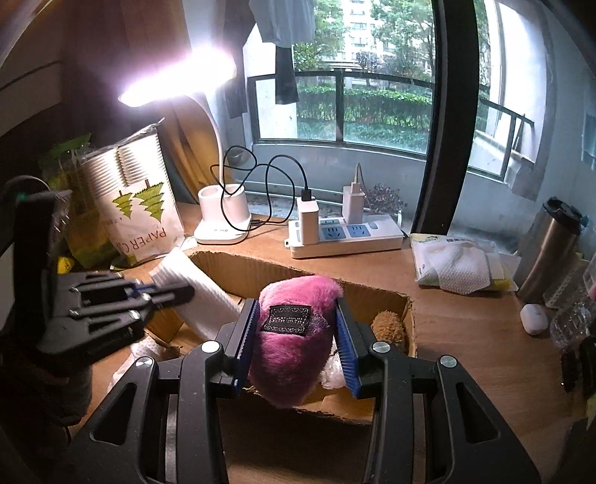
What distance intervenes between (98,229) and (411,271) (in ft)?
1.822

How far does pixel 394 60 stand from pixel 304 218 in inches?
15.06

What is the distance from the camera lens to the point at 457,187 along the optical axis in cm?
35.3

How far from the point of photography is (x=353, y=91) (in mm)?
398

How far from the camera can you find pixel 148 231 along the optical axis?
12.73 inches

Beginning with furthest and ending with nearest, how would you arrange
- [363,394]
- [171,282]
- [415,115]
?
[415,115], [171,282], [363,394]

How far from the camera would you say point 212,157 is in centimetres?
39.3

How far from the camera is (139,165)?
10.76 inches

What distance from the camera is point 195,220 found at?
0.456m

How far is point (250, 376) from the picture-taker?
0.094 metres

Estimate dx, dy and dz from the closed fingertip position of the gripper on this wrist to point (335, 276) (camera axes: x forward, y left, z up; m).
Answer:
(0.194, -0.058, -0.011)

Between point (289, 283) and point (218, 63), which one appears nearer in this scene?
point (289, 283)

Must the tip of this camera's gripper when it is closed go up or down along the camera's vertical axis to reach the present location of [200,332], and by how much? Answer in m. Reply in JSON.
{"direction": "down", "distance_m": 0.048}

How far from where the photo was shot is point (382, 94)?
1.235 ft

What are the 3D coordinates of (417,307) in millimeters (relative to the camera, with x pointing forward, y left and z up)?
(265, -163, -85)

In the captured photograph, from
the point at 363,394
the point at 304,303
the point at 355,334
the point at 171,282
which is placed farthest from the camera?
the point at 171,282

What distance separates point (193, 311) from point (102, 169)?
269mm

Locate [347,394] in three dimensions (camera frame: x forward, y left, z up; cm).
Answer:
(18.4, -5.1, -14.6)

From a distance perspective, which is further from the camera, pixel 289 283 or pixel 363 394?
pixel 289 283

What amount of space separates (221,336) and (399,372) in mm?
70

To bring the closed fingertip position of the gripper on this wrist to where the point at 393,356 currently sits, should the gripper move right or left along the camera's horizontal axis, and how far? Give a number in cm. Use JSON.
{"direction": "right", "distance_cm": 3.5}

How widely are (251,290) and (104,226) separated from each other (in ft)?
0.953

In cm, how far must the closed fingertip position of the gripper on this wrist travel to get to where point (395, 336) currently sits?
10.1

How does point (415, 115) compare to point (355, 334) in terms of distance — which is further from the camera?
point (415, 115)

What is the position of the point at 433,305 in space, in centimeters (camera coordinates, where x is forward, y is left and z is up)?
(26.3, -18.8, -8.4)

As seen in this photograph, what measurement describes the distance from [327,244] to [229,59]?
28.6 cm

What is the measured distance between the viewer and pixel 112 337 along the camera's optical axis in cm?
9.6
